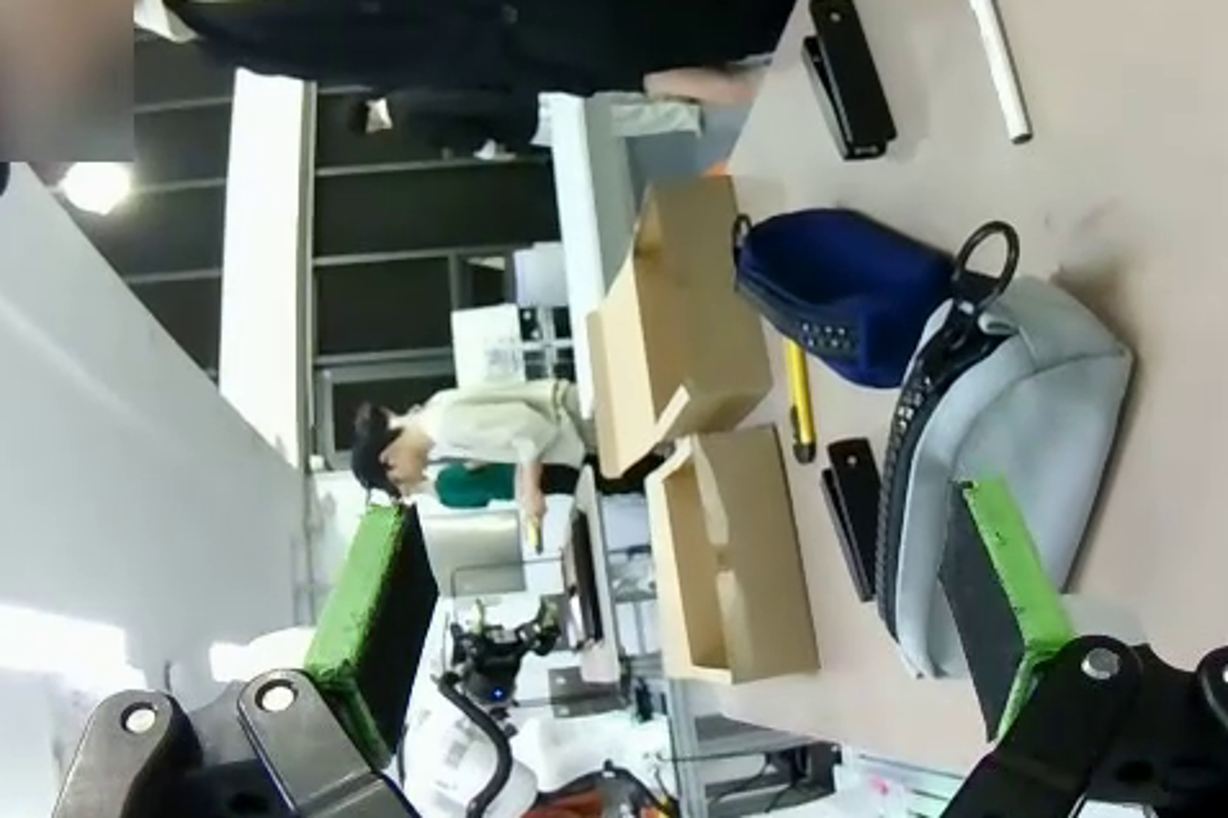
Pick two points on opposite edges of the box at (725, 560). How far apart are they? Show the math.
Real span ~ 23.0 cm
Endpoints: (708, 437), (743, 679)
Span in pixels = sqrt((743 - 708)**2 + (679 - 437)**2) = 245 px
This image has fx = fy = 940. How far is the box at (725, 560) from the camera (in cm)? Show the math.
Depth = focal length * real span / span in pixels = 940 * 23.0 / 245 = 88.2 cm
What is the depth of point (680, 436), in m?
1.018
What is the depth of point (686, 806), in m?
2.325
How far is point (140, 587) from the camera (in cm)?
313.8
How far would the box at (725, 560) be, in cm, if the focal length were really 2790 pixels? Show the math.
Depth = focal length * real span / span in pixels = 2790 * 23.0 / 245 = 261.9 cm
